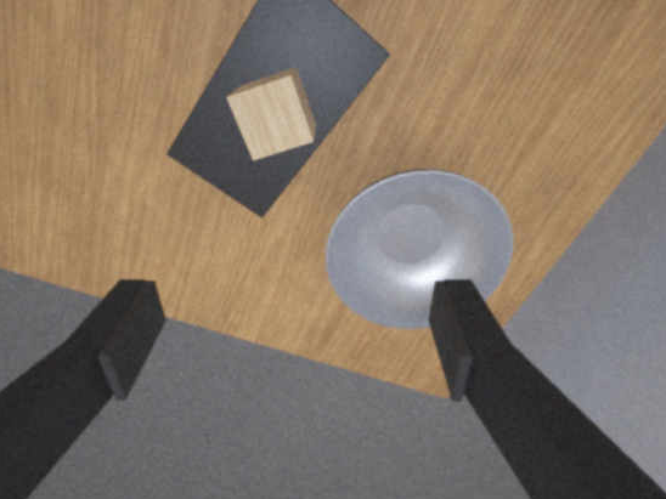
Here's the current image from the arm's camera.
Looking through the camera, the point at (182, 230) is about 46.2cm away.
Comparing how far the bowl at (416, 244) and the cube at (274, 113) are from the camera, the nearer is the cube.
In this image, the depth of the point at (602, 257) is roughly 61.2cm.
